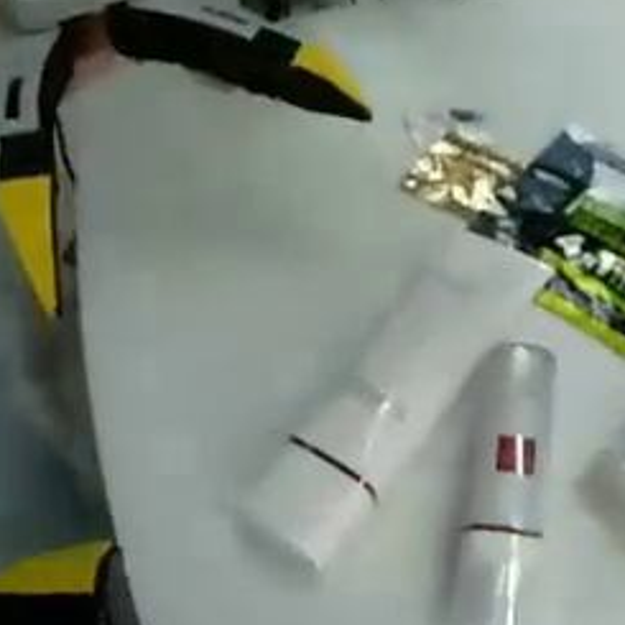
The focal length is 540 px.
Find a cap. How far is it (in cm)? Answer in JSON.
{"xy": [493, 559], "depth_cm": 17.4}
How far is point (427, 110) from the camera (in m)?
0.382
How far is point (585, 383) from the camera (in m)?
0.245
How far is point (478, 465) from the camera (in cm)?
20.0
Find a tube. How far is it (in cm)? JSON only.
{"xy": [335, 465], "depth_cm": 19.4}
